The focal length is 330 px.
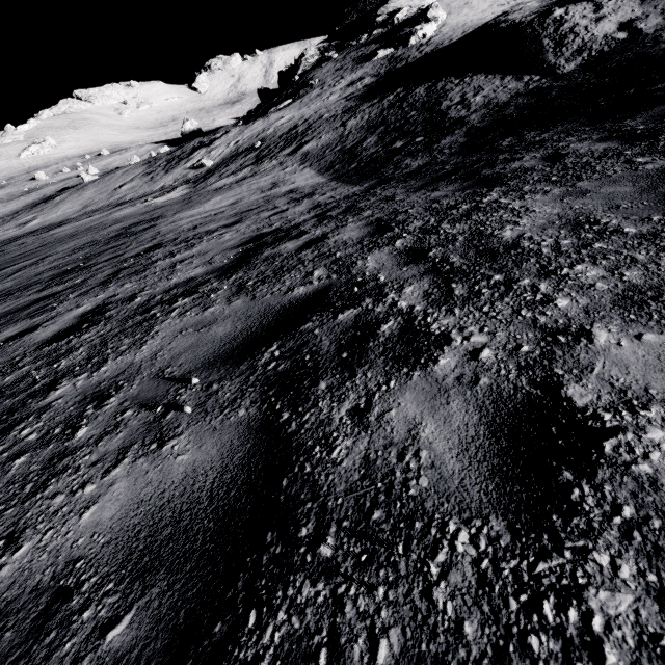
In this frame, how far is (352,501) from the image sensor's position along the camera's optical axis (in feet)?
4.06

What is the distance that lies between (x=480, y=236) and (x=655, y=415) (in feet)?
7.88

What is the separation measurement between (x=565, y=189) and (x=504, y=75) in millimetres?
16086

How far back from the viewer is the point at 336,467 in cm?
139

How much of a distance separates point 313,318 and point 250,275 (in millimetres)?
1838

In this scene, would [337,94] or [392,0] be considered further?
[392,0]

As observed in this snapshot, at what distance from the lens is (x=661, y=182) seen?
3.19 m

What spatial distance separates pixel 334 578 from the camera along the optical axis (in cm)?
104

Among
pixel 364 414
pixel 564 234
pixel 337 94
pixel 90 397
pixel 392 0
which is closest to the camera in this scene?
pixel 364 414

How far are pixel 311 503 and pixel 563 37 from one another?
2192 cm

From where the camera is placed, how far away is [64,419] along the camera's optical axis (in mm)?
2287

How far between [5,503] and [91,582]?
93cm

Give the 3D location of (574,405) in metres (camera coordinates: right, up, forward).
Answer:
(0.97, -0.29, 1.34)

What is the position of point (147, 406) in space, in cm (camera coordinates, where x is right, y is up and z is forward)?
(-120, -48, 216)

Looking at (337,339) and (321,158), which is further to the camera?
(321,158)

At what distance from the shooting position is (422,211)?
4.77 m

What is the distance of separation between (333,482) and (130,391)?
5.93 feet

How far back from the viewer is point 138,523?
141cm

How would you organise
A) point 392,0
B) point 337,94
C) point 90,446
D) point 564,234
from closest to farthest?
point 90,446, point 564,234, point 337,94, point 392,0

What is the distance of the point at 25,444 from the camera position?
7.04 feet

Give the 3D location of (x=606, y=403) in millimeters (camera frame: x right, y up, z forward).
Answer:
(1077, -280, 1308)

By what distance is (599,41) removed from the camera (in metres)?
13.8

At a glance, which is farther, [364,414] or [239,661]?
[364,414]
